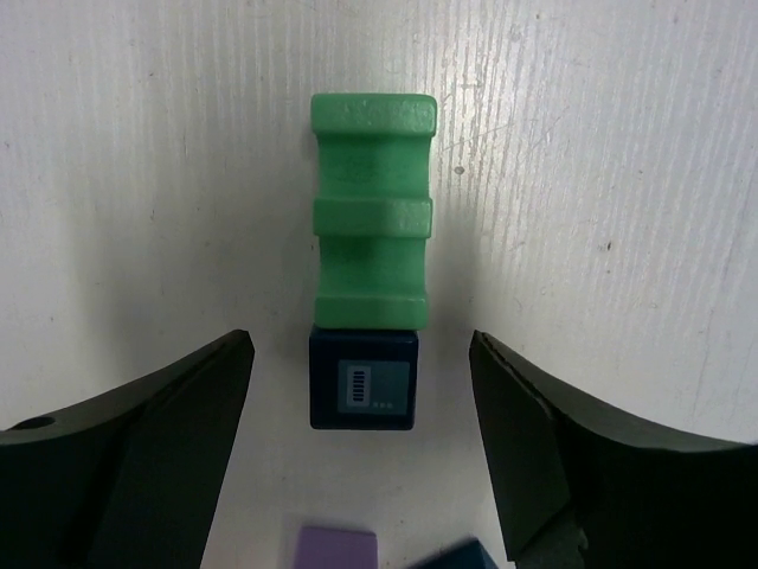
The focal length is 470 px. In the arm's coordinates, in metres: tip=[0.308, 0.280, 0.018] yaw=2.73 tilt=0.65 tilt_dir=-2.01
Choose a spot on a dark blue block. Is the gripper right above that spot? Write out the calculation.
Dark blue block: at (361, 368)
Where the gripper would land: (359, 343)
Offset right in the picture ≈ 0.001 m
Offset up in the picture ≈ 0.001 m
Picture right, in the arm's axes = (cos(yaw), sin(yaw)) = (cos(2.73), sin(2.73)) = (-0.916, 0.400)
Picture up, in the arm's axes = (-sin(yaw), cos(yaw)) = (-0.400, -0.916)
Move = offset right · picture right + offset up · picture up = 0.001 · (-0.916, 0.400) + 0.001 · (-0.400, -0.916) = (-0.001, -0.001) m
Target = tip + move = (0.308, 0.280) + (-0.001, -0.001) = (0.307, 0.279) m
Distance to move = √((-0.001)² + (-0.001)²) = 0.001 m
Lined up (within 0.02 m)? 0.001 < 0.02, so yes
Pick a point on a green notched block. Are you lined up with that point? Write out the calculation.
Green notched block: at (372, 208)
Where the gripper would land: (359, 343)
Offset right in the picture ≈ 0.004 m
Offset up in the picture ≈ 0.044 m
Picture right, in the arm's axes = (cos(yaw), sin(yaw)) = (cos(2.73), sin(2.73)) = (-0.916, 0.400)
Picture up, in the arm's axes = (-sin(yaw), cos(yaw)) = (-0.400, -0.916)
Move = offset right · picture right + offset up · picture up = 0.004 · (-0.916, 0.400) + 0.044 · (-0.400, -0.916) = (-0.021, -0.039) m
Target = tip + move = (0.308, 0.280) + (-0.021, -0.039) = (0.287, 0.241) m
Distance to move = √((-0.021)² + (-0.039)²) = 0.044 m
Lined up (within 0.02 m)? 0.044 ≥ 0.02, so no
